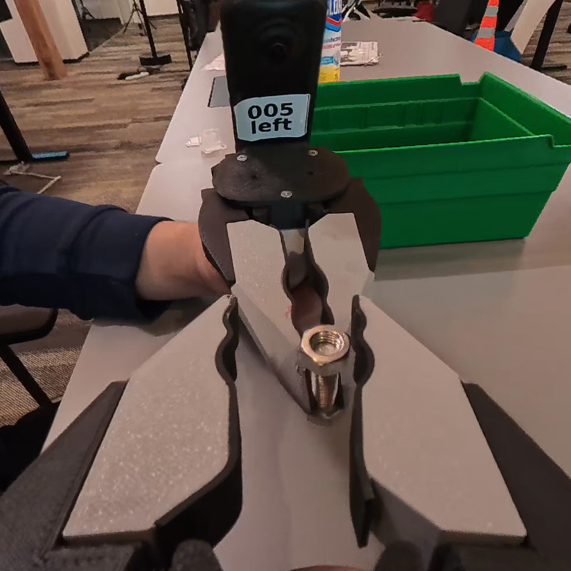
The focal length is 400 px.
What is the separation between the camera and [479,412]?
81 millimetres

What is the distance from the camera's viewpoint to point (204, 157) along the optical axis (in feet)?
2.08

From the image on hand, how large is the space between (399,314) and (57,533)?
29.9 centimetres

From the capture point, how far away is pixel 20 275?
33.7cm

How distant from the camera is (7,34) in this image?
16.127 feet

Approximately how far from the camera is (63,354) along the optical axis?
54.45 inches

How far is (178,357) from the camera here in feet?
0.33

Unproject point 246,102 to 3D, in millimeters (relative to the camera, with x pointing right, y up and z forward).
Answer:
(-19, 90, 218)

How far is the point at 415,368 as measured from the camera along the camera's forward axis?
0.311ft

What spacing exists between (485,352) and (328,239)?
0.17 m

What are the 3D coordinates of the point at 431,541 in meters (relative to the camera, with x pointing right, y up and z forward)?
(0.023, -0.041, 0.057)

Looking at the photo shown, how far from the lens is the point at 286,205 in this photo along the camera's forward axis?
0.21 meters

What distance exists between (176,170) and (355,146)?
0.25m

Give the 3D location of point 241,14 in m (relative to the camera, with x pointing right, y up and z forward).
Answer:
(-0.017, 0.107, 0.180)

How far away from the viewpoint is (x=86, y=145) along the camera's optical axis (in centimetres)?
303.8
